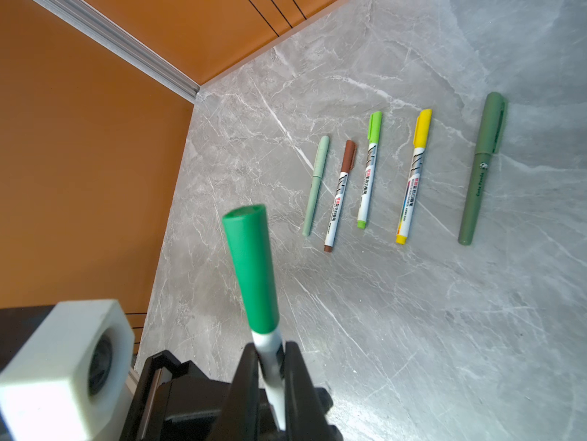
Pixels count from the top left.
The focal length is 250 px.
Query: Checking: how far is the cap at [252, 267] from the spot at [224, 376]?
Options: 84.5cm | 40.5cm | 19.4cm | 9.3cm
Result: 40.5cm
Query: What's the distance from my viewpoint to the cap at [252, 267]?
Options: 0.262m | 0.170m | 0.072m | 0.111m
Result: 0.072m
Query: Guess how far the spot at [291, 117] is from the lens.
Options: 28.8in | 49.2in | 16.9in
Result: 16.9in
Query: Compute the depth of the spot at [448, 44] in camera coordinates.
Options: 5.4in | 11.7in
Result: 11.7in
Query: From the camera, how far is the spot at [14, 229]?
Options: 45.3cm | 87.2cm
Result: 45.3cm
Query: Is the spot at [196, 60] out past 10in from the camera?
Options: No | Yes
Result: Yes
